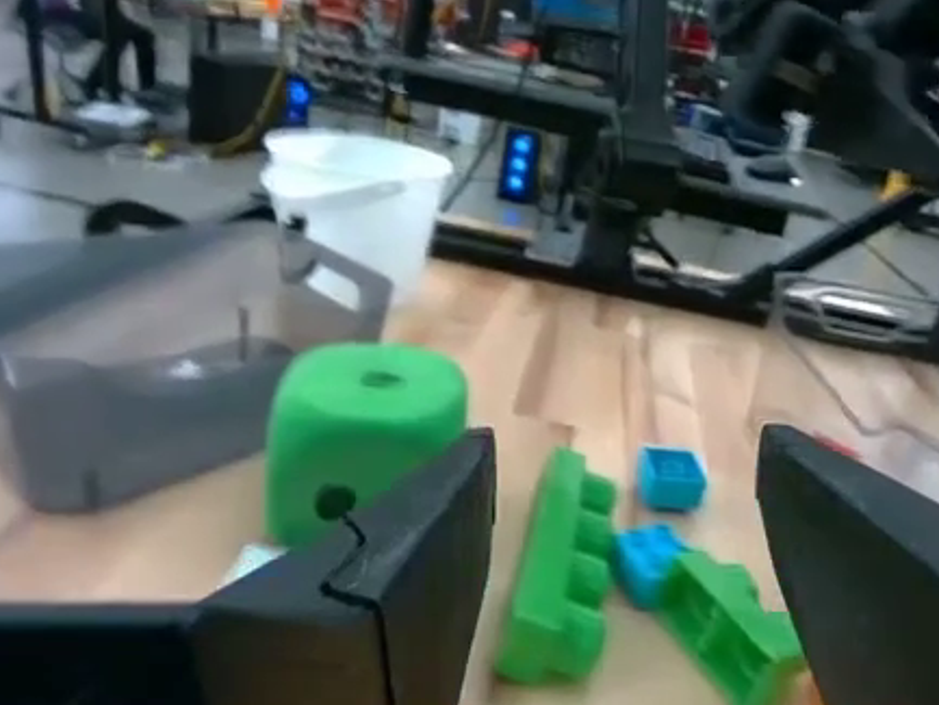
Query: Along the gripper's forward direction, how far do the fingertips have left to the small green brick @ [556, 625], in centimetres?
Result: 11 centimetres
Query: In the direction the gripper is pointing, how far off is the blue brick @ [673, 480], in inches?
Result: 9 inches
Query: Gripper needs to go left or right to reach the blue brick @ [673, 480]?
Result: right
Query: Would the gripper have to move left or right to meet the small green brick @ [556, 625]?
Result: left
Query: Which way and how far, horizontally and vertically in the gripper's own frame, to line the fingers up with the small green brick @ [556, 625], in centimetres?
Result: left: 2 centimetres, down: 13 centimetres
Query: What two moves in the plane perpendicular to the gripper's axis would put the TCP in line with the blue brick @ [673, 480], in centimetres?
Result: right: 4 centimetres, down: 15 centimetres
